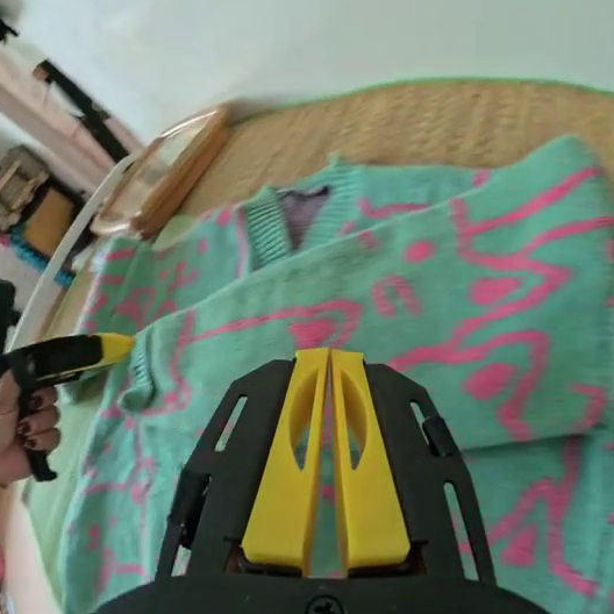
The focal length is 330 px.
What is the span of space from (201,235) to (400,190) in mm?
272

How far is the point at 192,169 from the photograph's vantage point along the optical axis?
0.62 metres

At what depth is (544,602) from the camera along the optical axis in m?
0.10

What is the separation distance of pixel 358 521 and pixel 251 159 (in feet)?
1.94

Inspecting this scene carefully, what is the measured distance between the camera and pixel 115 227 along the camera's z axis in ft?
2.09

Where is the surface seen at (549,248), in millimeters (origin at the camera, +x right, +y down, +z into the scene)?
(170, -49, 193)

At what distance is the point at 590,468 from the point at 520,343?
0.301ft

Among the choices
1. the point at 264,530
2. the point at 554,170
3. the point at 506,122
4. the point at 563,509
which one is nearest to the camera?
the point at 264,530

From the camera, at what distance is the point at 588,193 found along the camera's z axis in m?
0.18

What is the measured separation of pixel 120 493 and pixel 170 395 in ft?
0.51

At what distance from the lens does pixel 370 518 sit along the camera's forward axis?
0.193 feet

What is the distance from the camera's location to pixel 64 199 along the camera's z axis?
187.9cm

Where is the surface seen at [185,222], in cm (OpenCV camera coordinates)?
(-22.1, -15.8, 57.4)

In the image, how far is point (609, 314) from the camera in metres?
0.14

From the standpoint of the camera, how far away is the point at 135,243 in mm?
493

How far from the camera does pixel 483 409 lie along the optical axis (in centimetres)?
17.8

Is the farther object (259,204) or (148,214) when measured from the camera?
(148,214)

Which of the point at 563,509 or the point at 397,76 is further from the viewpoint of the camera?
the point at 397,76

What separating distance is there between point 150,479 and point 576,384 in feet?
1.30

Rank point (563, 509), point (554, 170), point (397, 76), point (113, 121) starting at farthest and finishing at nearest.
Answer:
point (113, 121)
point (397, 76)
point (554, 170)
point (563, 509)

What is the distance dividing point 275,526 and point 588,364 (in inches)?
7.55

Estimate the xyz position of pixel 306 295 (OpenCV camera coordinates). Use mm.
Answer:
(-1, -10, 287)

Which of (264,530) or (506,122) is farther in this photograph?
(506,122)
